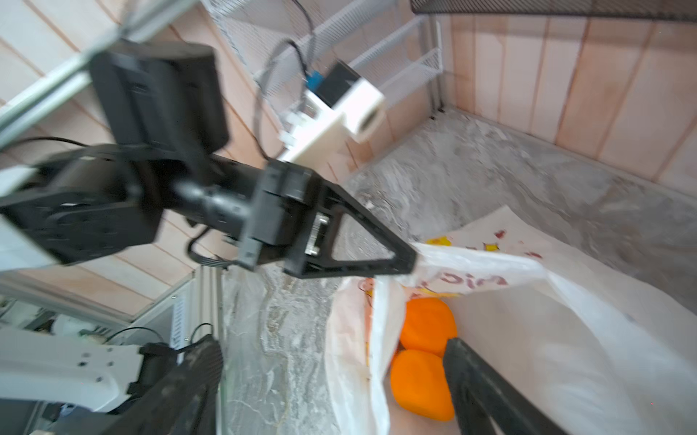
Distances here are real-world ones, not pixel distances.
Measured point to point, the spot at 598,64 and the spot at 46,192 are twenty-four inches apart.
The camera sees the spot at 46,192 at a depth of six inches.
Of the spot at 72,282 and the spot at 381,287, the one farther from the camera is the spot at 72,282.
